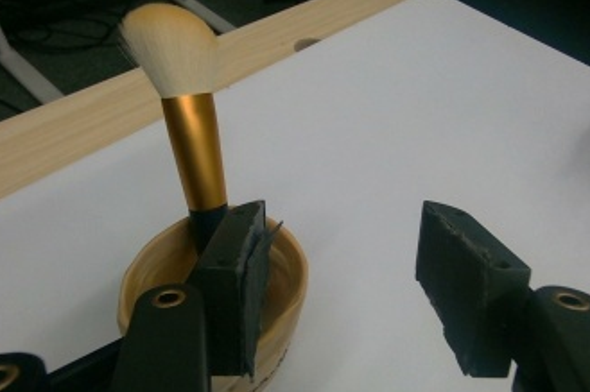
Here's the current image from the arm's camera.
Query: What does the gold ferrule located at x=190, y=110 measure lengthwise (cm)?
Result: 4.6 cm
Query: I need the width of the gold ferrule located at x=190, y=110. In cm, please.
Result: 1.7 cm
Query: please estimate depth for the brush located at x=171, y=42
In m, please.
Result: 0.127 m
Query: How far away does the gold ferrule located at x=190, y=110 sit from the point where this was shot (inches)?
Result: 5.5 in
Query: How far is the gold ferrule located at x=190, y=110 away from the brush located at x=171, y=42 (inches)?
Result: 0.9 in
